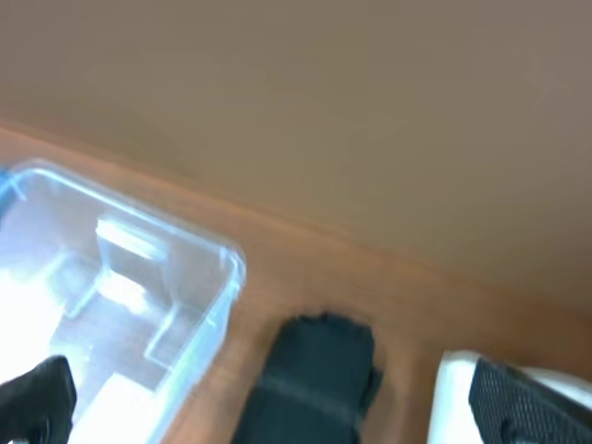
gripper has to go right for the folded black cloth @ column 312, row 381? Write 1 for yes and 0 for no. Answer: 1
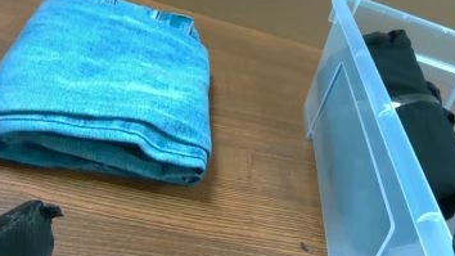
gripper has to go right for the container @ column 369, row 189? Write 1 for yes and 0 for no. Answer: 1
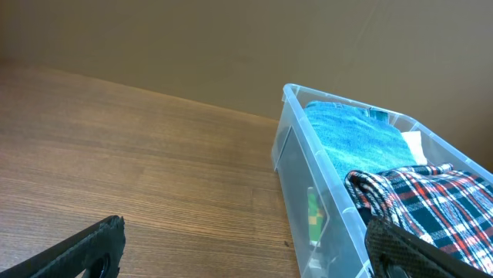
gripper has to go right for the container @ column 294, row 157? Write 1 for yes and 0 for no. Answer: 1
